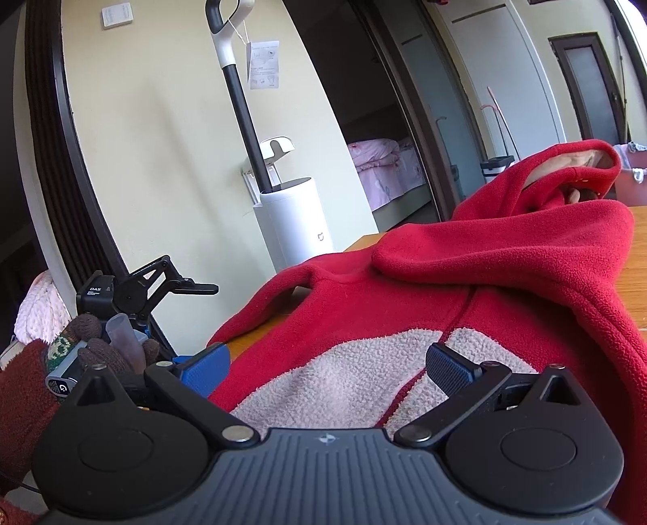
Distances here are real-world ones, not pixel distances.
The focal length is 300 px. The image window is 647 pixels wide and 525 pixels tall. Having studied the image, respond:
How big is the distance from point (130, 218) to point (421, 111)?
1498mm

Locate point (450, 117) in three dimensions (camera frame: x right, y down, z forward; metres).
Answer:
(1.004, -1.281, 2.074)

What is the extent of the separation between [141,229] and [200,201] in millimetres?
154

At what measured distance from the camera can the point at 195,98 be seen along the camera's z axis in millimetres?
611

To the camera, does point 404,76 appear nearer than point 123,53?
No

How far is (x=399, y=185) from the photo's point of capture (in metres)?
2.24

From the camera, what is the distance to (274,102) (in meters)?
0.75

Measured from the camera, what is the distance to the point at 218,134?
2.171 feet

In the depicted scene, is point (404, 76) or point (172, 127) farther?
point (404, 76)

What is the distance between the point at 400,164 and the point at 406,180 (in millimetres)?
150

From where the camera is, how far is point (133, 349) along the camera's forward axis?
25.0 centimetres

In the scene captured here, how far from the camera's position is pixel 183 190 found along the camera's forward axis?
0.62 meters

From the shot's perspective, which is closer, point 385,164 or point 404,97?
point 404,97

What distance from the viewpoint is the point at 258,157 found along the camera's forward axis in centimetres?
54.5

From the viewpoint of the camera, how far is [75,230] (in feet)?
1.99

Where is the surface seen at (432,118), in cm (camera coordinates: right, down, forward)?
(58.4, -87.0, 145.2)

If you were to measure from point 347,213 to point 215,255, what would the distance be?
438 mm
